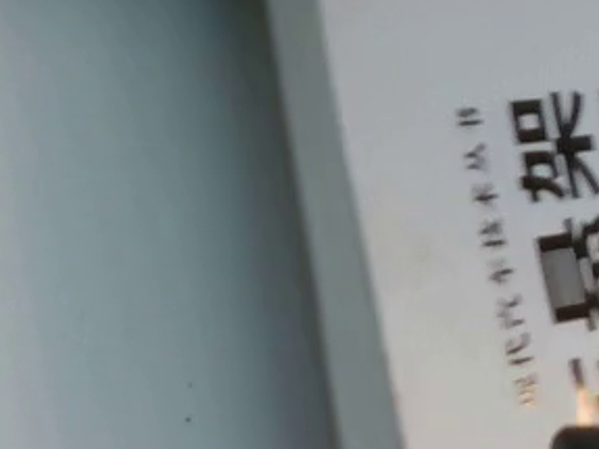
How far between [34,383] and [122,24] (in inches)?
3.54

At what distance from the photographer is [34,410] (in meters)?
0.266

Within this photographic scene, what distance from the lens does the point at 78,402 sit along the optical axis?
272 millimetres

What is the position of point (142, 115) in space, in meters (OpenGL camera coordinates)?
(-0.037, 0.026, -0.297)

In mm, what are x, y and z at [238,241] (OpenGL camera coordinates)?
(-14, -4, -304)

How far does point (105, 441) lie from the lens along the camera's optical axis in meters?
0.274

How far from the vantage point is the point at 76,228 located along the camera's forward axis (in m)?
0.281

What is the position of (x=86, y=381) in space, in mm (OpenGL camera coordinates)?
(-47, -35, -274)

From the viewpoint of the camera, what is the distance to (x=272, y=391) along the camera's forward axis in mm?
300

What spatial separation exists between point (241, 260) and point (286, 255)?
0.013 metres

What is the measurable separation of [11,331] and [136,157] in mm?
53

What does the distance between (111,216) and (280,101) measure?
5.9 cm

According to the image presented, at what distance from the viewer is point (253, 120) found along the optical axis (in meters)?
0.314

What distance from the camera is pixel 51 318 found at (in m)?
0.273

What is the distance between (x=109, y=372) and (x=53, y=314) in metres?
0.018

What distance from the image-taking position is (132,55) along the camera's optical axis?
299mm

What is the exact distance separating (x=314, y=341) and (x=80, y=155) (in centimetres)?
7.3

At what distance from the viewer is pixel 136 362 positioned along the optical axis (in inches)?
11.09
